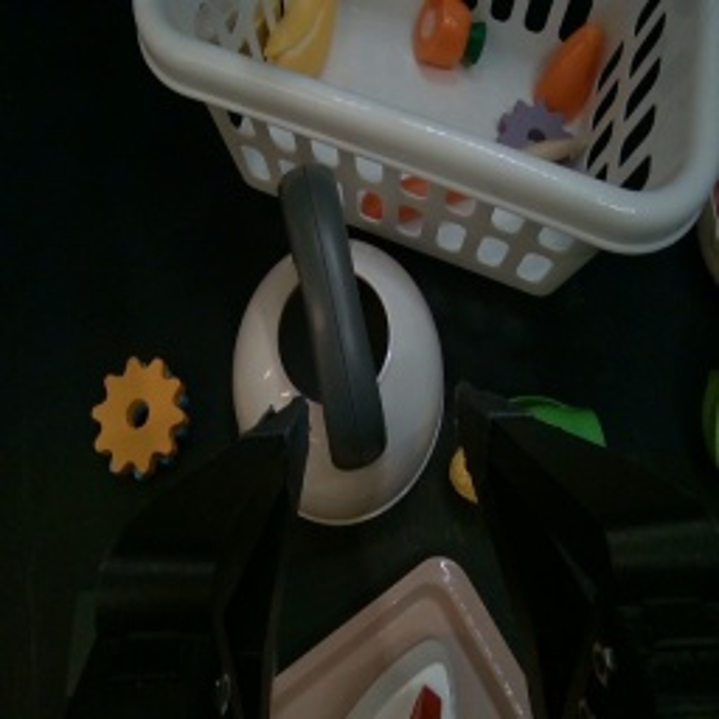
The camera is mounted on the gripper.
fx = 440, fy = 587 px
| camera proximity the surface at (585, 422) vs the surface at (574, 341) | surface at (585, 422) |
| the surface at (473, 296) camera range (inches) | 11.3 |
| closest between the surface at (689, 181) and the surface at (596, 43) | surface at (689, 181) |
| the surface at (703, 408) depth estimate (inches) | 10.2 |
